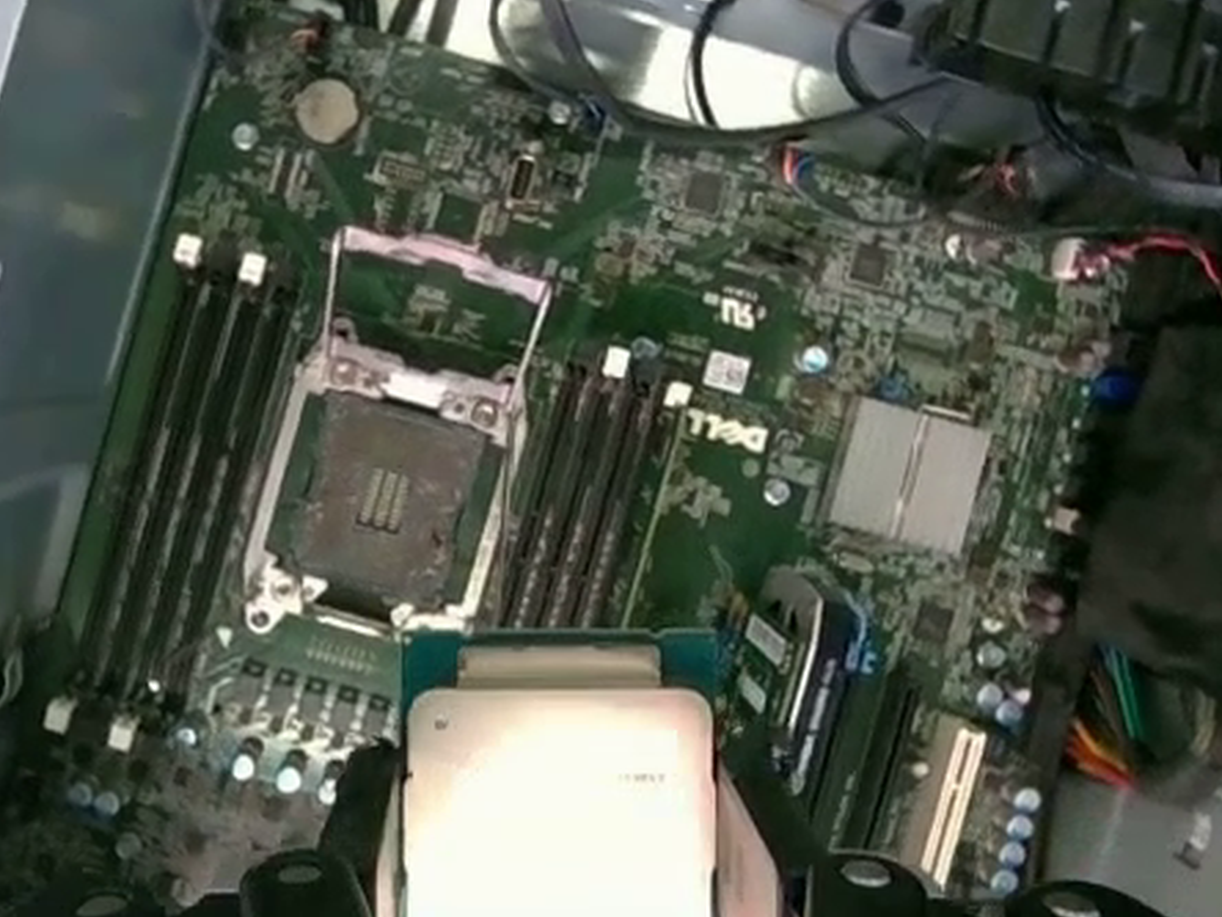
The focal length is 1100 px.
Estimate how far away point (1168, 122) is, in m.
0.296
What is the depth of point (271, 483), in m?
0.346
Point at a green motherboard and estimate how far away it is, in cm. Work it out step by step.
Location: (485, 362)
Endpoints: (108, 439), (1029, 680)
Apparent size = √((1029 - 108)² + (680 - 439)²) = 952 px
True size ≈ 30.7 cm
Depth = focal length · true size / apparent size = 1100 · 30.7 / 952 = 35.5 cm
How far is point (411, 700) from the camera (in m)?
0.151
